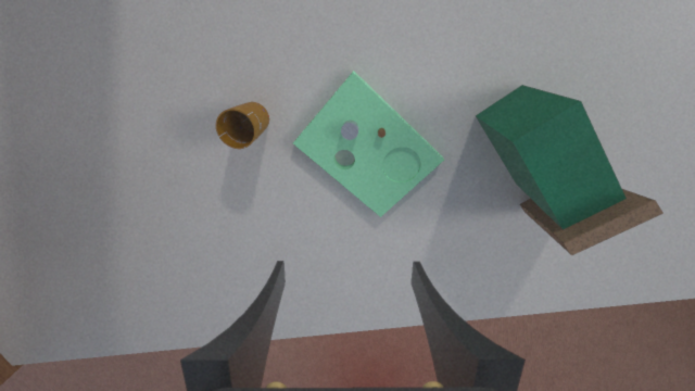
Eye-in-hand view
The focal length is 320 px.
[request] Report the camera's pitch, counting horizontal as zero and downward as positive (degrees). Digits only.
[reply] 64
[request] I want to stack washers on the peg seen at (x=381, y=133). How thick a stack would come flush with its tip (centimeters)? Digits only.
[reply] 0.7
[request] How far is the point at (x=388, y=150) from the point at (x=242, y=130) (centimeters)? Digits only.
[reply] 13.6
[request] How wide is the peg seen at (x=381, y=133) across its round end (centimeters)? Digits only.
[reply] 0.7
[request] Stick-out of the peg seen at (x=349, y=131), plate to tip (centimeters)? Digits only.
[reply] 1.0
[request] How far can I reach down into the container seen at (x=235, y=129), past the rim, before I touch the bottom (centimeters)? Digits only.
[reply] 4.3
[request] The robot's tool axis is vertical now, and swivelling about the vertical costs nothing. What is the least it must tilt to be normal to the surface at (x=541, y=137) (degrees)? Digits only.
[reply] 0
